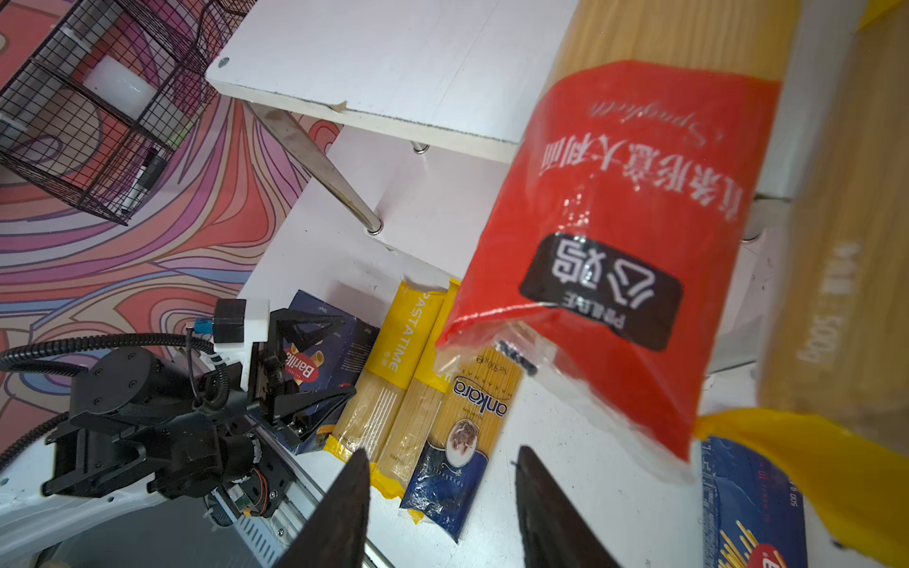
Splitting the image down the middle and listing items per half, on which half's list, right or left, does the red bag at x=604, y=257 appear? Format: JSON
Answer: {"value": "right"}
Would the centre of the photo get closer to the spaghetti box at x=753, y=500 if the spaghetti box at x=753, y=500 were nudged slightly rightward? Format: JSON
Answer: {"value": "no"}
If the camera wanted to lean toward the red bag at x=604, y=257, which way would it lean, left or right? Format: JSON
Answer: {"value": "right"}
